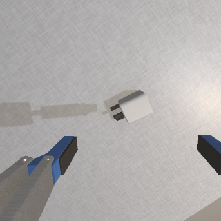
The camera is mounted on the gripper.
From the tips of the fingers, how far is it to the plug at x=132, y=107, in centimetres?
The fingertips are 11.6 centimetres from the plug at x=132, y=107.
